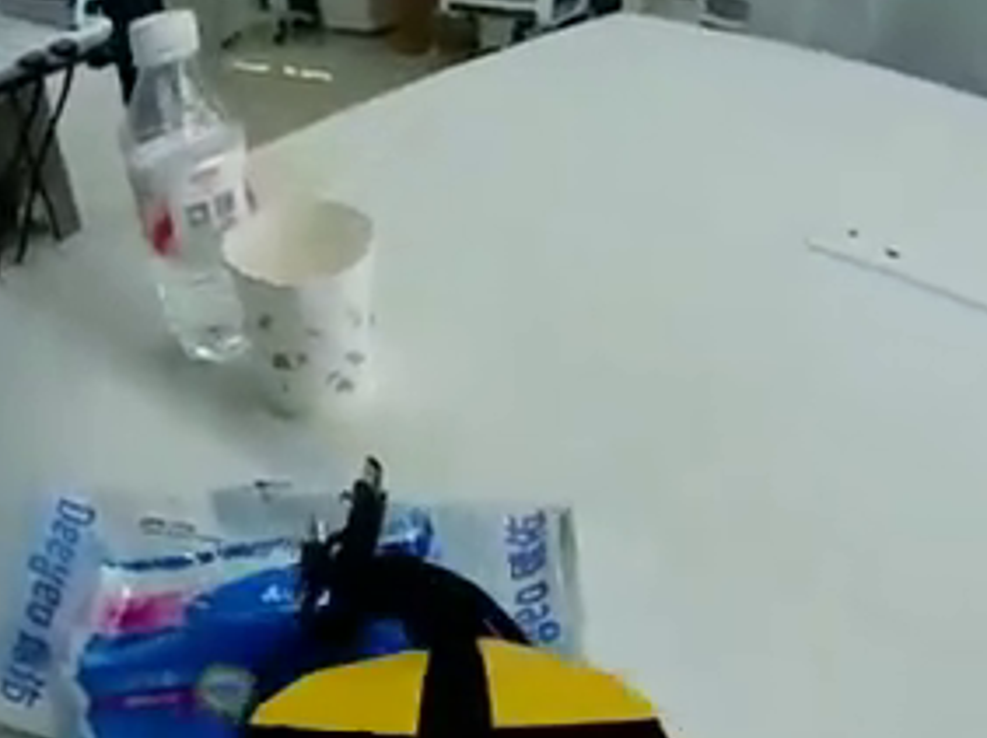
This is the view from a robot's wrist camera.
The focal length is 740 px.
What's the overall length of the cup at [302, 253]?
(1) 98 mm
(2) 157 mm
(1)
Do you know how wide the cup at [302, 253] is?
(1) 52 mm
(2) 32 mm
(1)
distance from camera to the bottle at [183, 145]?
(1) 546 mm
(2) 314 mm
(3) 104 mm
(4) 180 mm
(2)
